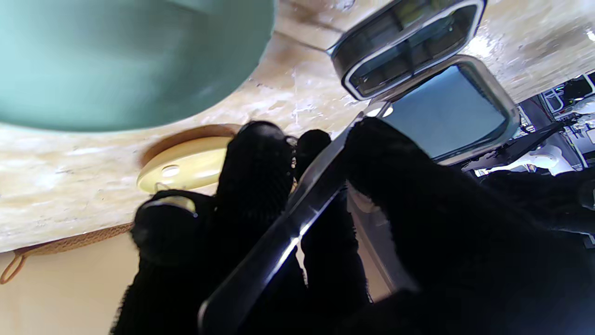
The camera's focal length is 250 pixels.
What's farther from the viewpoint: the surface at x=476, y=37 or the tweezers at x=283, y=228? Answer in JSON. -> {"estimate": "surface at x=476, y=37"}
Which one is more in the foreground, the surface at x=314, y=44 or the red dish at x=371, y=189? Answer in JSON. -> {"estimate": null}
